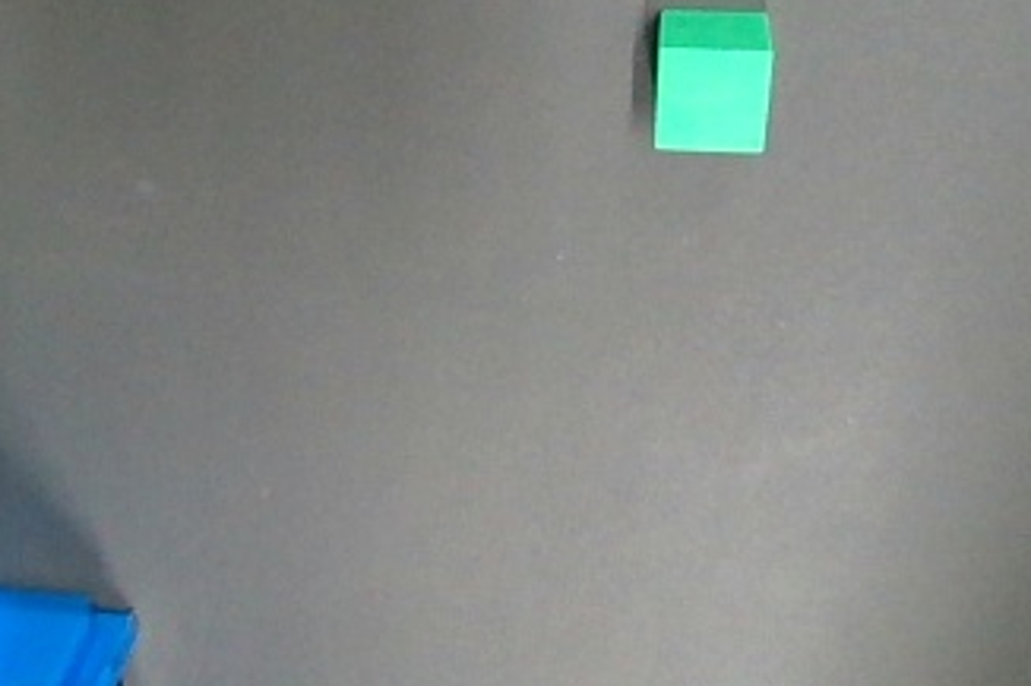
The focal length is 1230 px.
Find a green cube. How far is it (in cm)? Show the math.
Pixel: (716, 55)
Endpoints: (714, 11), (714, 150)
Size in the image = 150 - 11 = 139 px
True size: about 4.6 cm
Depth = focal length * true size / size in the image = 1230 * 4.6 / 139 = 40.7 cm
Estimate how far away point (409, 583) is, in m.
0.579
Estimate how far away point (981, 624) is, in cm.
54.8
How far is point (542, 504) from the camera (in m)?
0.540
